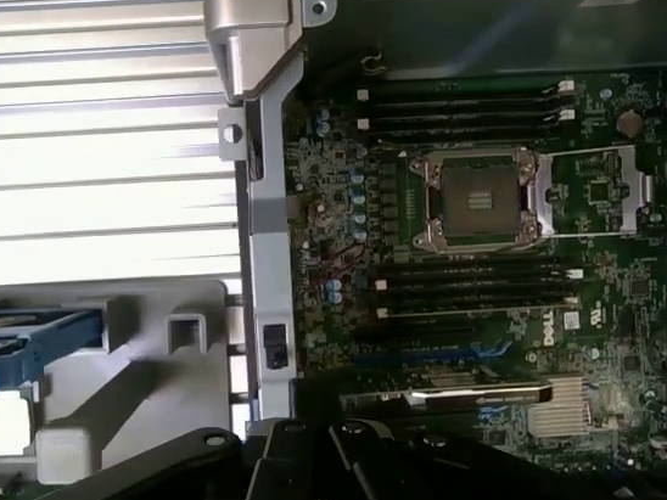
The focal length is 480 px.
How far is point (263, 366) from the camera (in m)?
0.210
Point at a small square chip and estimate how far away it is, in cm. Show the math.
Pixel: (481, 197)
Edges: (443, 203), (520, 199)
Apparent span = sqrt((520 - 443)^2 + (203 - 199)^2) = 77 px
Actual span: about 5.8 cm
Distance = focal length * actual span / apparent span = 480 * 5.8 / 77 = 36.2 cm
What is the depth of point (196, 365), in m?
0.377
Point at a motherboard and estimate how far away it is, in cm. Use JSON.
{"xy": [478, 224], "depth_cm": 35.6}
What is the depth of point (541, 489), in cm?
8.7
